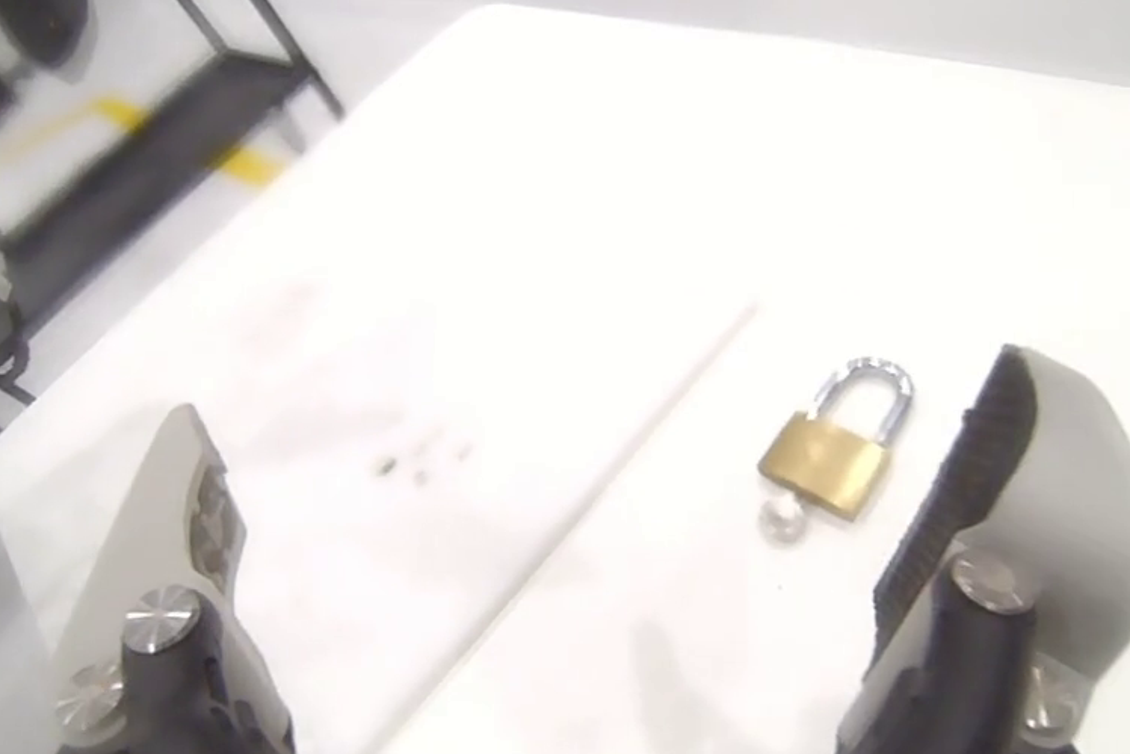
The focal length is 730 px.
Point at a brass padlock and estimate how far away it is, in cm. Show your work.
Location: (827, 466)
Edges: (789, 422), (878, 481)
Span in the image = √((878 - 789)² + (481 - 422)²) = 107 px
Actual span ≈ 4.5 cm
Distance = focal length × actual span / span in the image = 730 × 4.5 / 107 = 30.7 cm
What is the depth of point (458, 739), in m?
0.30
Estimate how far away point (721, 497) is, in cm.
32.4
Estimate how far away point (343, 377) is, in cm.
44.9
